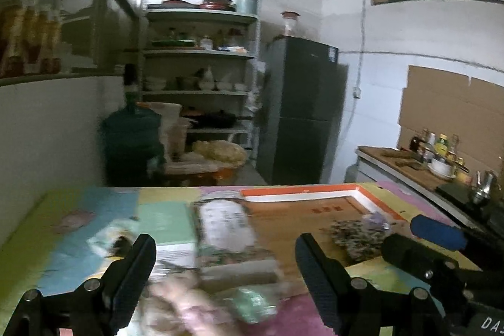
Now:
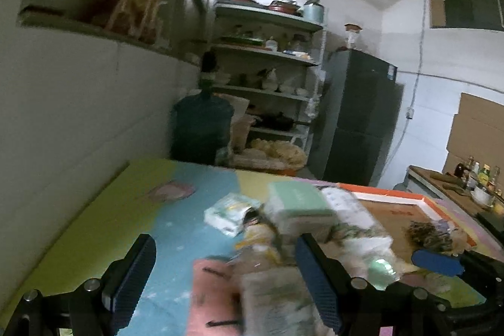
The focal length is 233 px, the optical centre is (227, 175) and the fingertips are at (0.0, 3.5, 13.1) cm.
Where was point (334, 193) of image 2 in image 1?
[216, 208]
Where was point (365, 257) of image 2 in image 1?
[228, 288]
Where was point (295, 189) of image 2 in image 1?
[160, 212]
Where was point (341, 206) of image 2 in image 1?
[217, 224]
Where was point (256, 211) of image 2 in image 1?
[125, 239]
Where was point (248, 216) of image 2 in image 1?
[116, 245]
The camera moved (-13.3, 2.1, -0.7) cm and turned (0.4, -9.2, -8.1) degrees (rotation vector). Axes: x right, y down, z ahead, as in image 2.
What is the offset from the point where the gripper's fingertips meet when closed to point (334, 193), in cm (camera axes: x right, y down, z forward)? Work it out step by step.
In image 1: (216, 208)
Lens distortion: too large to triangulate
Depth ≈ 32.2 cm
Right of the camera ≈ 16.2 cm
Down from the camera ≈ 2.8 cm
From the fingertips = (right, down, depth) − fingertips = (16.2, 2.8, 32.2) − (0.0, 3.5, 13.1) = (16.2, -0.7, 19.1) cm
Between the fingers? no
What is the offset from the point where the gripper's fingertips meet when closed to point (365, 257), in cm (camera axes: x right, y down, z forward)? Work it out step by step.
In image 1: (228, 288)
Lens distortion: too large to triangulate
Depth ≈ 22.0 cm
Right of the camera ≈ 15.9 cm
Down from the camera ≈ 9.5 cm
From the fingertips = (right, down, depth) − fingertips = (15.9, 9.5, 22.0) − (0.0, 3.5, 13.1) = (15.9, 6.0, 8.9) cm
Between the fingers? no
